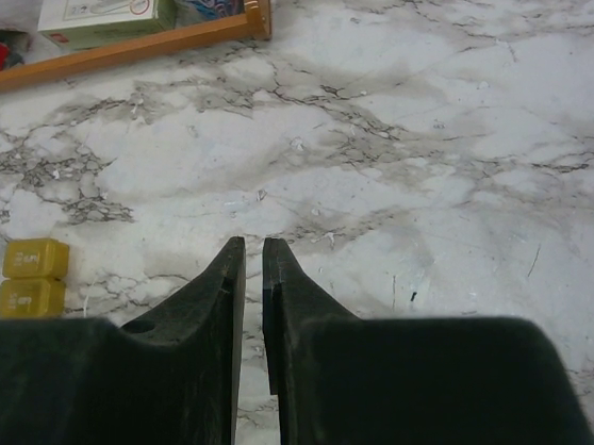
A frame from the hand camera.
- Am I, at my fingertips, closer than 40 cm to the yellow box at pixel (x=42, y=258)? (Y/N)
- Y.
